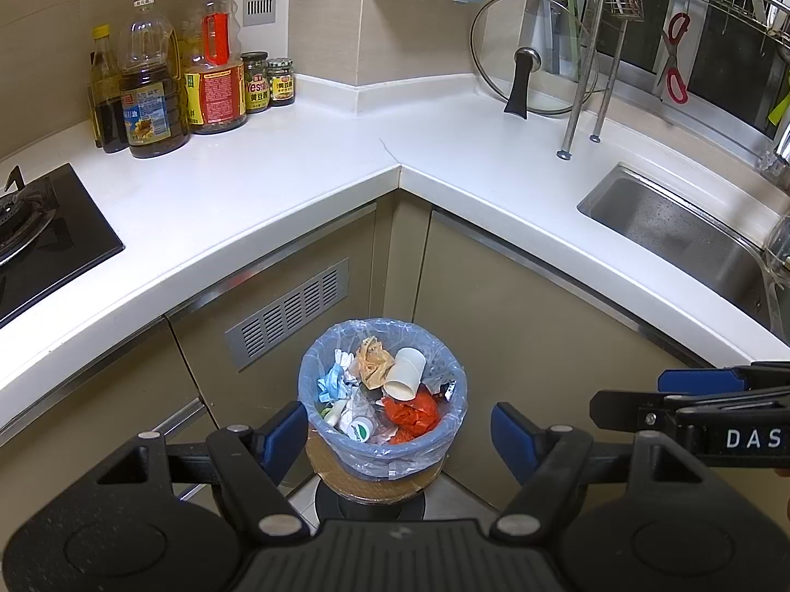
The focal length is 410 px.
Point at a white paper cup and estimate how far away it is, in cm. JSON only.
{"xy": [405, 373], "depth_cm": 59.9}
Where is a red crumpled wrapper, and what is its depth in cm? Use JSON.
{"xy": [414, 414], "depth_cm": 56.0}
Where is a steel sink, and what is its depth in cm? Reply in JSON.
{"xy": [711, 249], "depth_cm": 63.0}
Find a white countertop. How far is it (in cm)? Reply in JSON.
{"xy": [280, 183], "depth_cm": 50.8}
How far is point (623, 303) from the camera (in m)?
0.430
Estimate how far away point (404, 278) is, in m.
0.736
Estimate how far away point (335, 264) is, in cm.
61.3
